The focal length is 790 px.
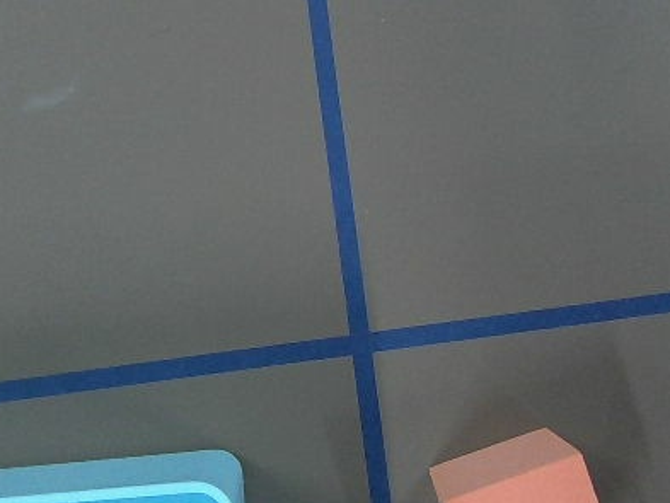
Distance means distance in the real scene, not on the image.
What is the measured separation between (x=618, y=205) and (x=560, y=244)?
3.7 cm

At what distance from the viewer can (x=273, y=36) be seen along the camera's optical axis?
1.317ft

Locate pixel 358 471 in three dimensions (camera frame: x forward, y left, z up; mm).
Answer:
(398, -12, -108)

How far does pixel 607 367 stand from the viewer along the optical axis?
0.401 meters

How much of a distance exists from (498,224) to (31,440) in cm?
25.4

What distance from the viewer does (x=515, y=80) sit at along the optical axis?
402 millimetres

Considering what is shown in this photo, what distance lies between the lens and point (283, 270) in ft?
1.311

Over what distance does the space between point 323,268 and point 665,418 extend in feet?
0.617

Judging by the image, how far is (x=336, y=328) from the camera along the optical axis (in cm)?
39.9

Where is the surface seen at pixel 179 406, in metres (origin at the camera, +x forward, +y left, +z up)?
(0.398, 0.076, -0.076)

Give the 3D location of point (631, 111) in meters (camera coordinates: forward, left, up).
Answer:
(0.403, -0.154, 0.072)

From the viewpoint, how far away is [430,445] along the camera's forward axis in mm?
399

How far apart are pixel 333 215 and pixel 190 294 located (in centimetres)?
8.1

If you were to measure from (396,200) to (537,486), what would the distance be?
149 mm

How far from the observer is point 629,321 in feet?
1.317

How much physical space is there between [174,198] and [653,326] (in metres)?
0.251

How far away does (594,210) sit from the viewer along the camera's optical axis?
40.2 centimetres

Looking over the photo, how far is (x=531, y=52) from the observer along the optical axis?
1.321 ft
